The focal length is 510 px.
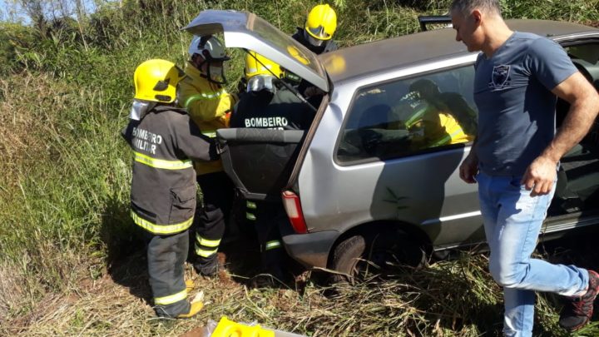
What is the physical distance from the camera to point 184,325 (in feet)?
11.4

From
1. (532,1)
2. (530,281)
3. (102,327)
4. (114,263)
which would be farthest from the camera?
(532,1)

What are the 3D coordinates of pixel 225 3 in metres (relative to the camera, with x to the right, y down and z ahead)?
(-1.31, -2.91, 8.93)

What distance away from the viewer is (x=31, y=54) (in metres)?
6.28

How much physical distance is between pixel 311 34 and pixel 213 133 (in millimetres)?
1918

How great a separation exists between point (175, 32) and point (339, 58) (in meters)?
4.90

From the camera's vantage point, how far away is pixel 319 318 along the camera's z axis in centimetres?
312

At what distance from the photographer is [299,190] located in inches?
117

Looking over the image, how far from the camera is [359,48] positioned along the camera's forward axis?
12.0 feet

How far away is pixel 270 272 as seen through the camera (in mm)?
3602

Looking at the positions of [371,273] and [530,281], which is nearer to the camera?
[530,281]

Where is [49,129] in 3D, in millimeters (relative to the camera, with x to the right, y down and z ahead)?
(-2587, -405, 5234)

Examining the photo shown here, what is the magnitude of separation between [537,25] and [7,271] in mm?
4232

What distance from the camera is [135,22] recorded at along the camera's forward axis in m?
8.12

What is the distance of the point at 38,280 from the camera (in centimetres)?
393

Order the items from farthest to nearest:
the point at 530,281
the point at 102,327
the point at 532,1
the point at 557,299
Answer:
the point at 532,1 > the point at 102,327 > the point at 557,299 > the point at 530,281

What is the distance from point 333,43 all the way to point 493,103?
141 inches

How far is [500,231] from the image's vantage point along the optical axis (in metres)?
2.39

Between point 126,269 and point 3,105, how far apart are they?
9.97 feet

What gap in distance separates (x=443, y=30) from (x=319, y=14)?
71.6 inches

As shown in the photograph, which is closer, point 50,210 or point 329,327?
point 329,327

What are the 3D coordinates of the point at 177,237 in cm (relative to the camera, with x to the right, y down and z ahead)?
(-84, 48, 349)

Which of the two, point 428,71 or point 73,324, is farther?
point 73,324
